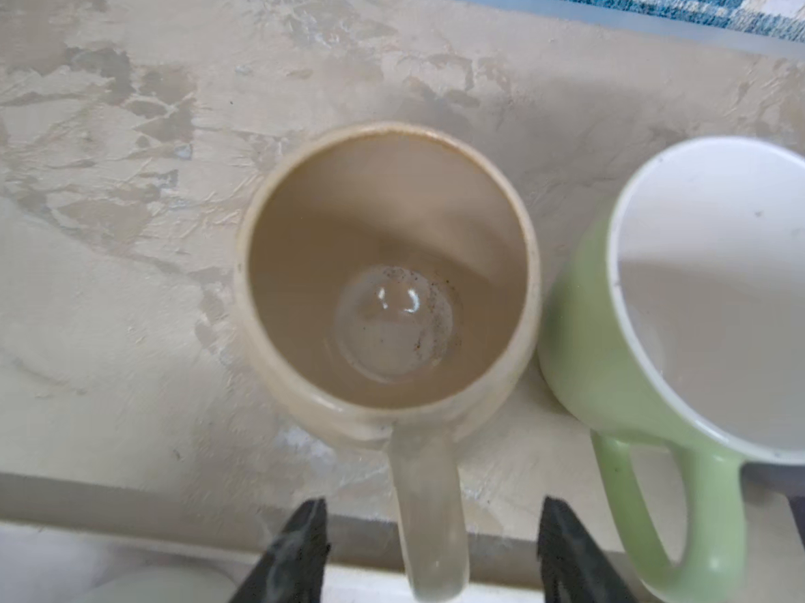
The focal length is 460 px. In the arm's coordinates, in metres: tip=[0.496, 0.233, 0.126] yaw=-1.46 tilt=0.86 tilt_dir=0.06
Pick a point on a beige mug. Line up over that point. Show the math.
Beige mug: pixel (389, 292)
Where the gripper would land: (429, 524)
Error right in the picture ≈ -0.017 m
Error up in the picture ≈ 0.085 m
Picture right, in the arm's axes = (cos(yaw), sin(yaw)) = (cos(-1.46), sin(-1.46)) = (0.111, -0.994)
Picture up, in the arm's axes = (-sin(yaw), cos(yaw)) = (0.994, 0.111)
Move = error right × picture right + error up × picture up = -0.017 × (0.111, -0.994) + 0.085 × (0.994, 0.111) = (0.083, 0.026) m
Target = tip + move = (0.496, 0.233) + (0.083, 0.026) = (0.579, 0.259) m
Distance to move = √(0.083² + 0.026²) = 0.087 m
Lined up already (within 0.02 m)? 0.087 ≥ 0.02, so no
